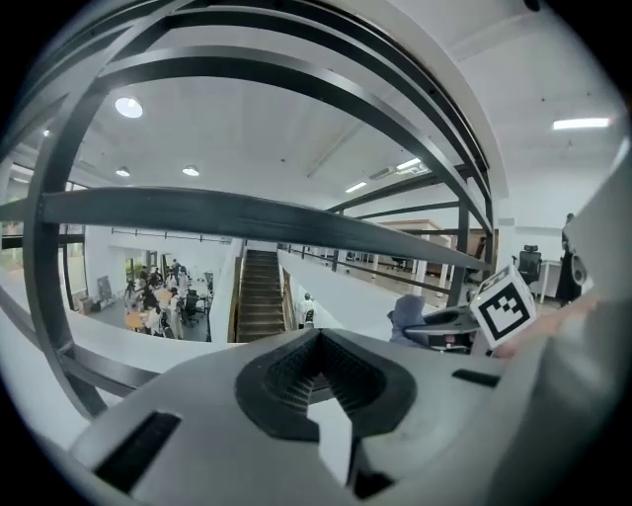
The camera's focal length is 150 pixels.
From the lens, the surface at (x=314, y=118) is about 307 cm away.
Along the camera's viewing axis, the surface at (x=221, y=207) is 15 cm out.
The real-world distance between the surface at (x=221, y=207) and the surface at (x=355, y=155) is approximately 538 cm.
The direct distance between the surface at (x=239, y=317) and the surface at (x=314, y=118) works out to 560 cm.
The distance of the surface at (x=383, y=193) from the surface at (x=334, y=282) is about 114 cm.
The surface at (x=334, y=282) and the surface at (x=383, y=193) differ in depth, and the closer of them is the surface at (x=383, y=193).
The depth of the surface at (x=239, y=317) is 351 cm.
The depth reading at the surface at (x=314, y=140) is 400 cm.
